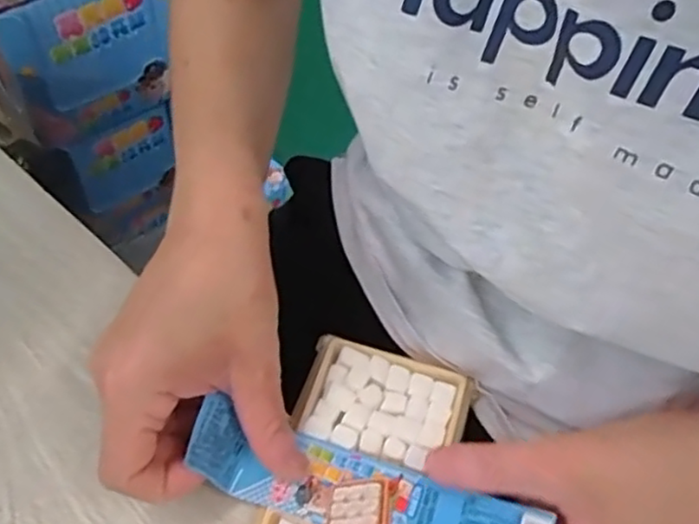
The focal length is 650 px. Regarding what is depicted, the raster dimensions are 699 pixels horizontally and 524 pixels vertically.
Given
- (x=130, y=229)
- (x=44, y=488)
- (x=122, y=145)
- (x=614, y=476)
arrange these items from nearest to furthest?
(x=614, y=476), (x=44, y=488), (x=122, y=145), (x=130, y=229)

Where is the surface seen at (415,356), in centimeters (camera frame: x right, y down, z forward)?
(3.2, 4.8, 33.0)

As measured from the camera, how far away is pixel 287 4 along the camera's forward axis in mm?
376

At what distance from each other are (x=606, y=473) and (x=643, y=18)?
157 millimetres

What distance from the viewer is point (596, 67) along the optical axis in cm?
19.5

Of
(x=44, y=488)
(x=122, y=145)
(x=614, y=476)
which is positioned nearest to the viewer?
(x=614, y=476)

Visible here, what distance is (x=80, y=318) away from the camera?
0.34 metres

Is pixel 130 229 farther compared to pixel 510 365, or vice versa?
pixel 130 229

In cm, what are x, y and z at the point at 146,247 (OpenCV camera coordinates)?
(-24.1, -1.7, 75.5)

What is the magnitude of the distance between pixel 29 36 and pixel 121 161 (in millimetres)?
158

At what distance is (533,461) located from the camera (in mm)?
266

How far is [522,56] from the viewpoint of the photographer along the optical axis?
0.698 feet

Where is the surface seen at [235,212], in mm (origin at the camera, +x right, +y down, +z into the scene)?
(-49, -20, 274)

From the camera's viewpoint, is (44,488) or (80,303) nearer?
(44,488)

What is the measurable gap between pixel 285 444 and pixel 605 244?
0.481 feet

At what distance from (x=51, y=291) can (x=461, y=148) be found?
0.786 ft

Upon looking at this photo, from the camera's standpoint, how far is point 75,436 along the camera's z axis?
11.38 inches

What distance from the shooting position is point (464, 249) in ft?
0.81

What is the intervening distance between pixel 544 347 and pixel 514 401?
0.04 metres

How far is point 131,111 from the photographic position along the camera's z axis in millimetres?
599

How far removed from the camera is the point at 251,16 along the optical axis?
347mm

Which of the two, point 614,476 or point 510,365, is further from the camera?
point 510,365

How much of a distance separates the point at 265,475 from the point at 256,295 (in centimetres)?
8.2
